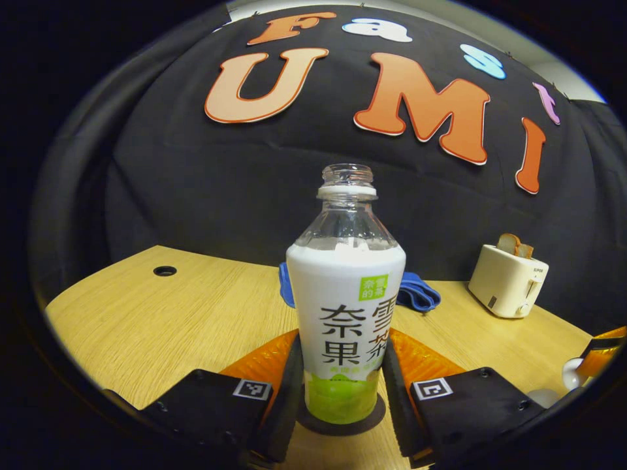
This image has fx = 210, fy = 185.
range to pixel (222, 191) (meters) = 0.43
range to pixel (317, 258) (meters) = 0.08
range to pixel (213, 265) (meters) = 0.45
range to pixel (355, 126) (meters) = 0.36
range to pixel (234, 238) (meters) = 0.47
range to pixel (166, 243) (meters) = 0.48
